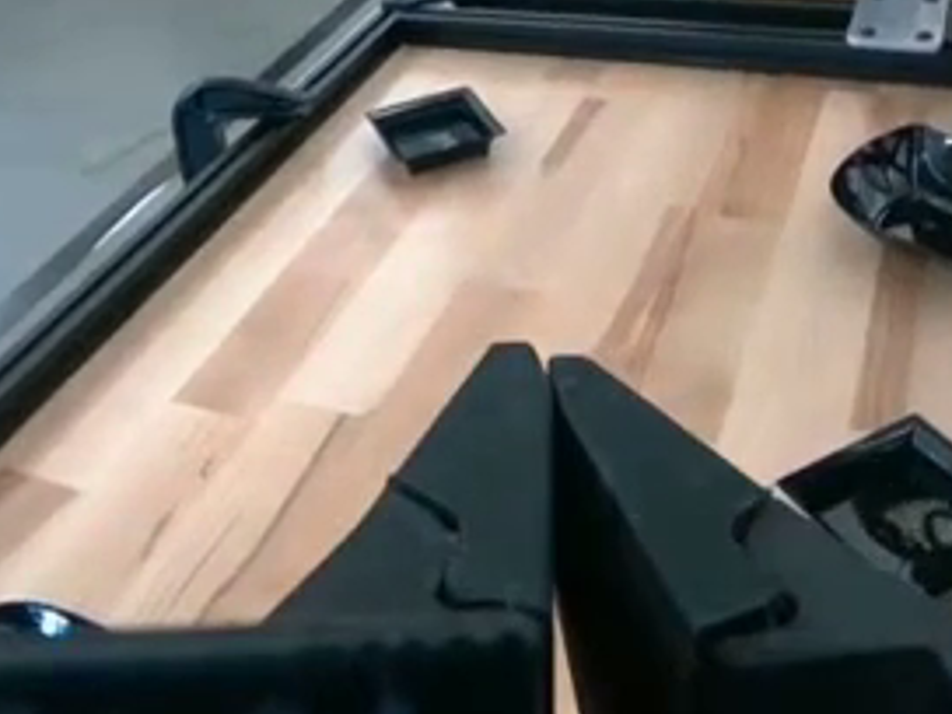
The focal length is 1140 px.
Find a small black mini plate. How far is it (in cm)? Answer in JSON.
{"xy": [439, 127], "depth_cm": 62.5}
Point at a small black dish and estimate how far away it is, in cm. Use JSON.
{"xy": [929, 190], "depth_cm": 49.7}
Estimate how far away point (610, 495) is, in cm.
7.9
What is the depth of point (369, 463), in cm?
43.0
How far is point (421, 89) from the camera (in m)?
0.684
